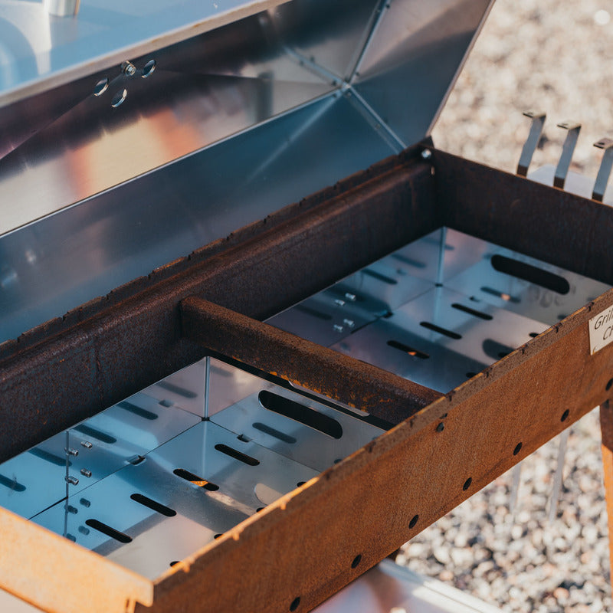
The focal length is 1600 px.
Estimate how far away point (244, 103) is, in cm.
176.1
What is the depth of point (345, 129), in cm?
188.8
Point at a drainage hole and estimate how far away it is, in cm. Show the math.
Position in the image: (108, 531)
Opposite edges: (86, 520), (130, 541)
Apparent span = sqrt((130 - 86)^2 + (541 - 520)^2) = 49 px
True span ≈ 4.5 cm
Distance from the camera = focal length * true span / apparent span = 1600 * 4.5 / 49 = 146.9 cm
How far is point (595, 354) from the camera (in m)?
1.59
